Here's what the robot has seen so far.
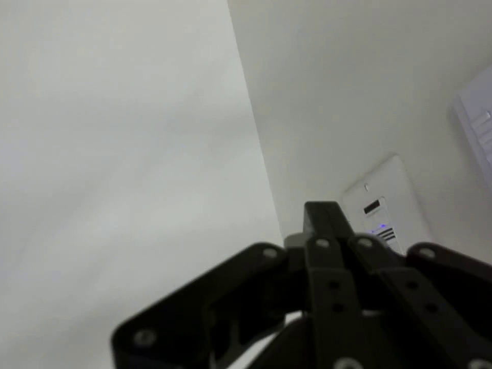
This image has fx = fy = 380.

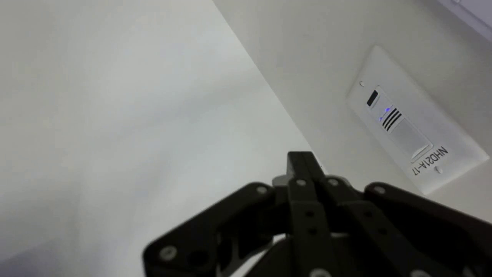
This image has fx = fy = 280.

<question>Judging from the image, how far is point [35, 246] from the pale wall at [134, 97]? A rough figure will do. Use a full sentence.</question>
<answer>Point [35, 246] and the pale wall at [134, 97] are 9 inches apart.</answer>
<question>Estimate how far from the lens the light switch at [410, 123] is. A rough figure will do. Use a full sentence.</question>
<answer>The z-distance from the camera to the light switch at [410, 123] is 9 inches.</answer>
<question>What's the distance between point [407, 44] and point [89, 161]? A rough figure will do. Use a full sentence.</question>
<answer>In the real scene, point [407, 44] and point [89, 161] are separated by 16 inches, point to point.</answer>
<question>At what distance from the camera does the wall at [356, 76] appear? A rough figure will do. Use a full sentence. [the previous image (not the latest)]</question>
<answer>The wall at [356, 76] sits 13 inches from the camera.</answer>
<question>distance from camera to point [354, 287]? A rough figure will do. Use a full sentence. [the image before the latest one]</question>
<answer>Looking through the camera, point [354, 287] is about 4 inches away.</answer>
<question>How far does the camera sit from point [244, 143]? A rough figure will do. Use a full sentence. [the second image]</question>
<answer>The picture puts point [244, 143] at a depth of 17 inches.</answer>
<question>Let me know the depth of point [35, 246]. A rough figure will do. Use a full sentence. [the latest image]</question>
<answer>The picture puts point [35, 246] at a depth of 13 inches.</answer>
